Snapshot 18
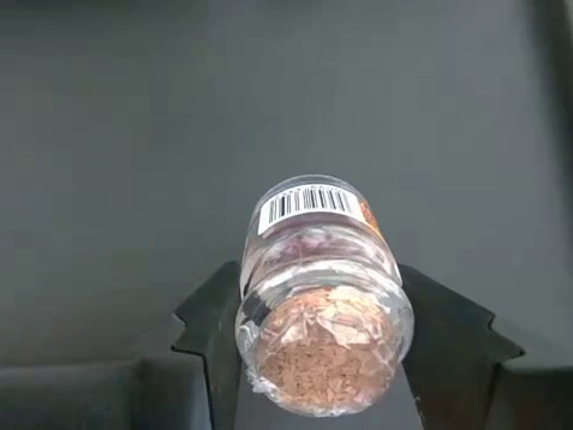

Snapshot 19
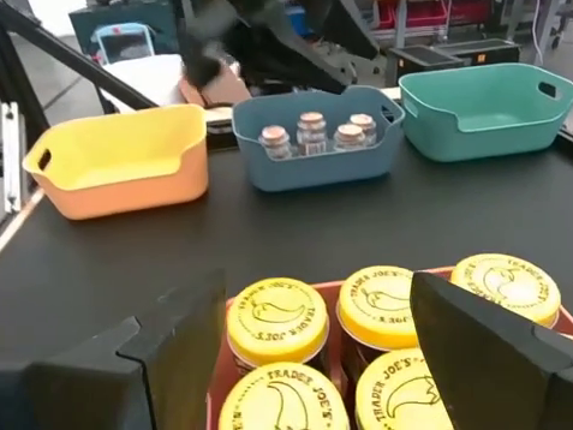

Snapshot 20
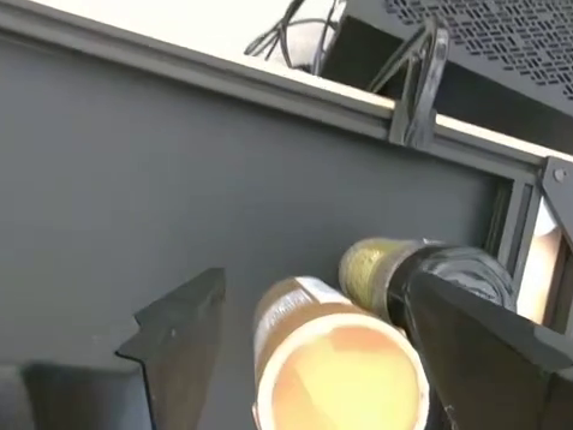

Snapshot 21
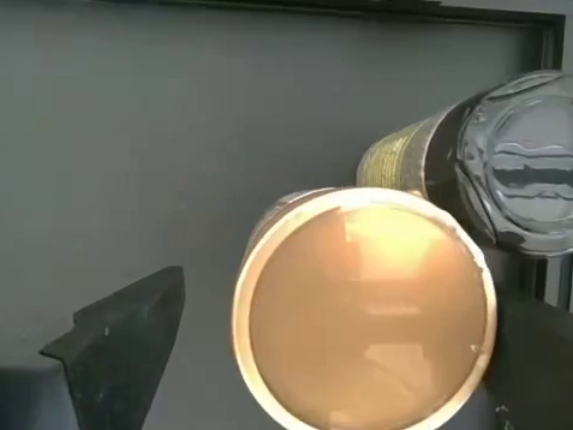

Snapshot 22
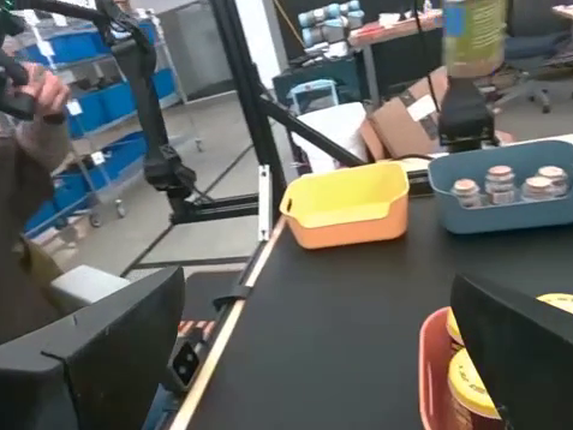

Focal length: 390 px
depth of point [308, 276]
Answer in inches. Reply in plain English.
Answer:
23.2 inches, roughly.
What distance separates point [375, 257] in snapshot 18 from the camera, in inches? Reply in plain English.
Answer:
Roughly 3.1 inches.
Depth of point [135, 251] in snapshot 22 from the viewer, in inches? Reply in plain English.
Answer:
I'd estimate 112.5 inches.
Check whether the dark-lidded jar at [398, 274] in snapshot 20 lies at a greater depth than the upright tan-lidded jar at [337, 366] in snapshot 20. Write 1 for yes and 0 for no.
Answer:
1
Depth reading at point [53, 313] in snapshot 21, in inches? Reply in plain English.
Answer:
Its depth is about 7.4 inches.
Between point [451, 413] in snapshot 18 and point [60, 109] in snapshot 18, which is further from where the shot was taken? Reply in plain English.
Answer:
Point [60, 109] in snapshot 18 is farther.
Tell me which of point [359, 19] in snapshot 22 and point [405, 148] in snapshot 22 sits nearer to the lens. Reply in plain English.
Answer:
The nearer one is point [405, 148] in snapshot 22.
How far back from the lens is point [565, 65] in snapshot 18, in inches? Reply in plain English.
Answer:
Around 10.2 inches.
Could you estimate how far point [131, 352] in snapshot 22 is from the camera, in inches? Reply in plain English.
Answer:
3.0 inches from the camera.
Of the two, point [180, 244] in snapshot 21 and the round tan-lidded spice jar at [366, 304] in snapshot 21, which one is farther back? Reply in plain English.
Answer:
Point [180, 244] in snapshot 21 is farther.
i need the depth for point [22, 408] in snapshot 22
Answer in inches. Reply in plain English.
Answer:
About 1.9 inches.
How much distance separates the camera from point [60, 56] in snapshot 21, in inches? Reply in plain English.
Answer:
About 7.2 inches.
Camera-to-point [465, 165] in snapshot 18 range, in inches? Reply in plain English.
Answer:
About 9.8 inches from the camera.
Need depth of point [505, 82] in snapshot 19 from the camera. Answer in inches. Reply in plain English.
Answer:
About 23.0 inches.
